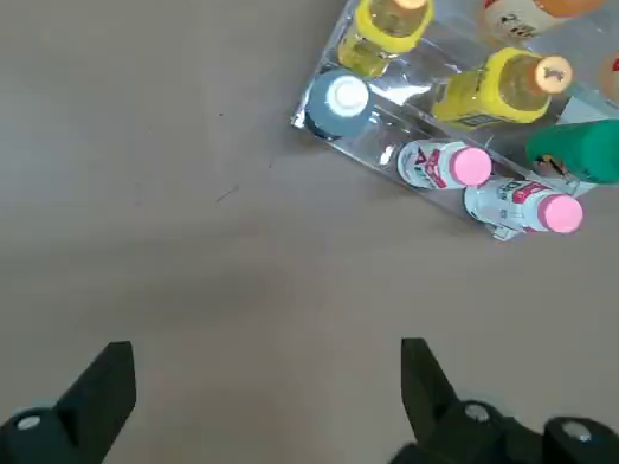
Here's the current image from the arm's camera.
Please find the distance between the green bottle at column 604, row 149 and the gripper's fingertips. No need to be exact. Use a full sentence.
The straight-line distance between the gripper tips and the green bottle at column 604, row 149 is 423 millimetres.
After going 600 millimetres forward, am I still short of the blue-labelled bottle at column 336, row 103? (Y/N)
N.
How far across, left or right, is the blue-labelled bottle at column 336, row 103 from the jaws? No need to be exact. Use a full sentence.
The lateral move that lines the hand up with the blue-labelled bottle at column 336, row 103 is 45 millimetres right.
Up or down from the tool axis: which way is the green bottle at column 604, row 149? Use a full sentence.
For pointing at the green bottle at column 604, row 149, the required vertical shift in the end effector's frame is up.
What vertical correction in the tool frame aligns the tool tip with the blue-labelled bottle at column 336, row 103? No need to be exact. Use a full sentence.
In the tool frame, the up-or-down offset from the tool line to the blue-labelled bottle at column 336, row 103 is 96 millimetres up.
